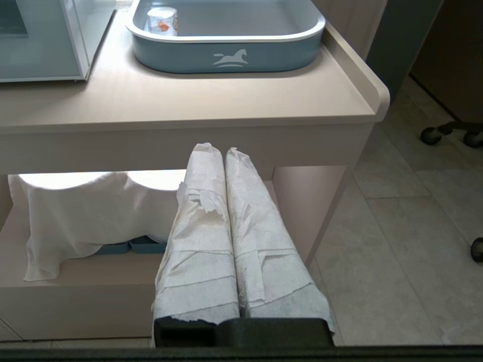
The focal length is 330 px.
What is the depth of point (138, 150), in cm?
48.5
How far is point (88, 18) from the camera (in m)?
0.530
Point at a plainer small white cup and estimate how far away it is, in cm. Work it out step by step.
Position in the image: (161, 19)
Edge pixels: (146, 19), (177, 22)
Apparent size = √((177 - 146)² + (22 - 19)²) = 31 px
Physical size ≈ 5.2 cm
Distance from the camera = focal length · physical size / apparent size = 330 · 5.2 / 31 = 55.4 cm
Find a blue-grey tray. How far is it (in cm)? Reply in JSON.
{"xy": [226, 53], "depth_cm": 51.2}
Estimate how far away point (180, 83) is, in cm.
51.5
